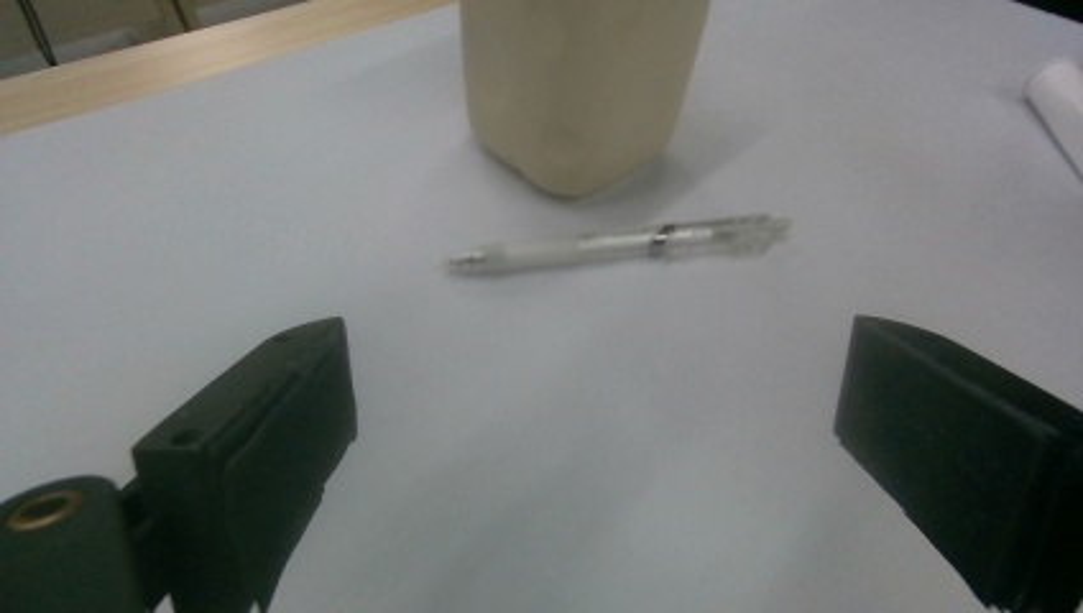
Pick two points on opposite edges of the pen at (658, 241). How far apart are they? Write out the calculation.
Physical size ≈ 14.7 cm
Opposite edges: (455, 256), (786, 232)
Size in pixels = √((786 - 455)² + (256 - 232)²) = 332 px
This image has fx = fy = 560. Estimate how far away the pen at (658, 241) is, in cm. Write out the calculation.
Distance = focal length · physical size / size in pixels = 560 · 14.7 / 332 = 24.8 cm
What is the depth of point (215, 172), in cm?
25.0
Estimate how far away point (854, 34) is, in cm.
37.2
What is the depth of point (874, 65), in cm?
34.7
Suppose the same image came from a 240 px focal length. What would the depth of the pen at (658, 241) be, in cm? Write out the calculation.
Distance = focal length · physical size / size in pixels = 240 · 14.7 / 332 = 10.6 cm
